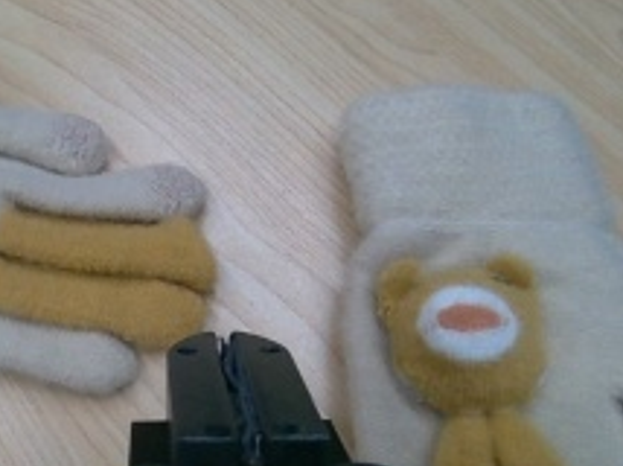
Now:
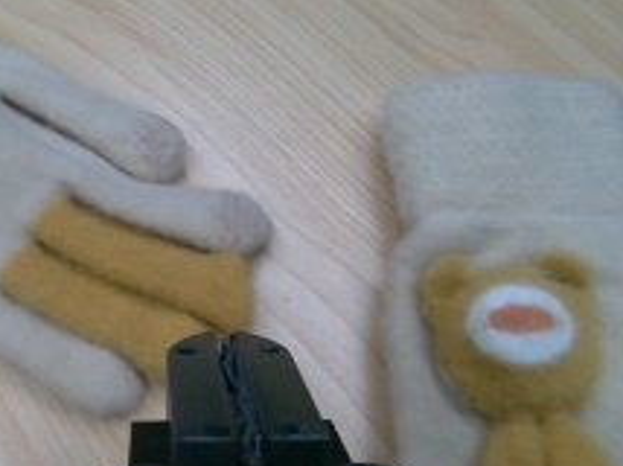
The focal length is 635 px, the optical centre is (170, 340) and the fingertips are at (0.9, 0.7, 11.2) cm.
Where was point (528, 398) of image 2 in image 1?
[477, 393]
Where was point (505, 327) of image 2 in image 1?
[453, 326]
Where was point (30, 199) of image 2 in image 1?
out of view
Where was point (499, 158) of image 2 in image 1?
[449, 167]
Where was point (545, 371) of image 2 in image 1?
[492, 367]
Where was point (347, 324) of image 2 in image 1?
[309, 326]
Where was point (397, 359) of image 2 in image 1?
[354, 358]
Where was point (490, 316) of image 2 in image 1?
[439, 315]
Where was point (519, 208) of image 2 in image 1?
[469, 213]
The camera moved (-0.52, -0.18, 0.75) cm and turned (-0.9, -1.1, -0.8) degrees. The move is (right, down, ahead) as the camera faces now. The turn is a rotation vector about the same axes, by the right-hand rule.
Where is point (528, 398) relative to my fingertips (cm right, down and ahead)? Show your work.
Match in image 1: (477, 393)
Lens distortion: small
Without the rotation = (477, 393) rotated by (0.9, 1.1, 0.8) degrees = (491, 388)
Disparity in x = 491 - 528 = -37 px
Pixels from centre = 491 - 170 = 321 px
Depth = (focal length · move right - pixels from centre · move ahead) / disparity = (635 · (-0.52) - 321 · 0.75) / (-37) = (-330.2 - 240.75) / (-37) = -570.95 / (-37) = 15.4 cm
Right of the camera = (x - centre x) · depth / focal length = (528 - 170) · 15.4 / 635 = 8.7 cm
Down from the camera = (y - centre y) · depth / focal length = (398 - 340) · 15.4 / 635 = 1.4 cm
From the fingertips = (right, down, depth) - fingertips = (8.7, 1.4, 15.4) - (0.9, 0.7, 11.2) = (7.8, 0.7, 4.2) cm
If I closed now, would that point be between the fingertips? no
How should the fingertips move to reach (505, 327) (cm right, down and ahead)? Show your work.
Match in image 1: (453, 326)
Lens distortion: small
Without the rotation = (453, 326) rotated by (0.9, 1.1, 0.8) degrees = (468, 320)
Disparity in x = 468 - 505 = -37 px
Pixels from centre = 468 - 170 = 298 px
Depth = (focal length · move right - pixels from centre · move ahead) / disparity = (635 · (-0.52) - 298 · 0.75) / (-37) = (-330.2 - 223.5) / (-37) = -553.7 / (-37) = 15.0 cm
Right of the camera = (x - centre x) · depth / focal length = (505 - 170) · 15.0 / 635 = 7.9 cm
Down from the camera = (y - centre y) · depth / focal length = (327 - 340) · 15.0 / 635 = -0.3 cm
From the fingertips = (right, down, depth) - fingertips = (7.9, -0.3, 15.0) - (0.9, 0.7, 11.2) = (7.0, -1.0, 3.8) cm
If I closed now, would that point be between the fingertips? no
